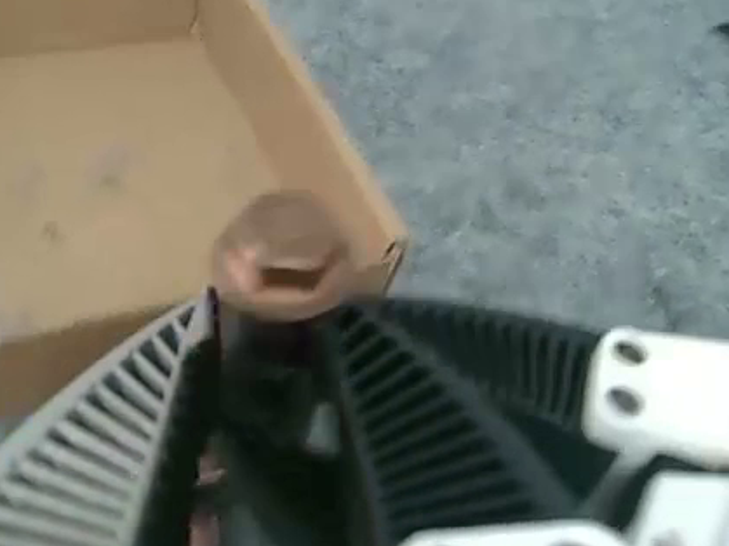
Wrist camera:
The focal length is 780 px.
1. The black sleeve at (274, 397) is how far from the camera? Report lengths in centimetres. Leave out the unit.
12.3
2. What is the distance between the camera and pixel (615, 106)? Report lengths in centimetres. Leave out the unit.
34.9
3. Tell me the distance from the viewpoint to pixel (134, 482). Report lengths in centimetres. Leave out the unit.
8.8
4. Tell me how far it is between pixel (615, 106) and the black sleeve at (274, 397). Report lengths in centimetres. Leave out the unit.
27.3
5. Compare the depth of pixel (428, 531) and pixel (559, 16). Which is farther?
pixel (559, 16)
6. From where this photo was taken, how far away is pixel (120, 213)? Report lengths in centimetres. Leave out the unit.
26.4
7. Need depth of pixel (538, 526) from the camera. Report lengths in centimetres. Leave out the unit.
8.2
